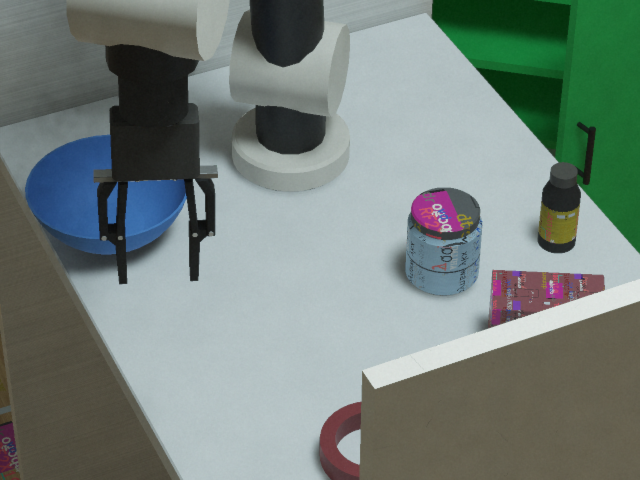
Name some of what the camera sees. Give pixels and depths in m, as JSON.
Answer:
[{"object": "bowl", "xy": [75, 204], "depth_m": 2.347}, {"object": "jar", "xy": [443, 241], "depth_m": 2.191}]

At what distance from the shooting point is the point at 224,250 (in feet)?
7.547

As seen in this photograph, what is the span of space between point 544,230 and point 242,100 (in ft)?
1.233

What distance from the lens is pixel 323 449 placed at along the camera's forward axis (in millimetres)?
2038

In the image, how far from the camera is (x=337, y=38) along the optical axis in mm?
2287

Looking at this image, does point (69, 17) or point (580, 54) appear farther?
point (580, 54)

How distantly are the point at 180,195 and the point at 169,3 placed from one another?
624mm

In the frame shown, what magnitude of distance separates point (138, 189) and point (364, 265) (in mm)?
285

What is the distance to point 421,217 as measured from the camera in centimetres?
219.6

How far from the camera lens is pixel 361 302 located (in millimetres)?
2236

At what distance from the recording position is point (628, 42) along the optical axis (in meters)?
3.097

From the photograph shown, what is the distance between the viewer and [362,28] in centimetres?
263.2

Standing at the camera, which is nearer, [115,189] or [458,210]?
[458,210]

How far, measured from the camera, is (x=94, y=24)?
1734mm

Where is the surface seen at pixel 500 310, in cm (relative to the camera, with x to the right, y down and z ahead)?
(18.7, 7.3, 211.7)

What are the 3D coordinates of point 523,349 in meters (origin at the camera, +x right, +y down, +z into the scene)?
(0.144, 0.077, 1.439)

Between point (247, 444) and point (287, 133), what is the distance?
43.5 cm

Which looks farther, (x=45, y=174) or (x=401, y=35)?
(x=401, y=35)
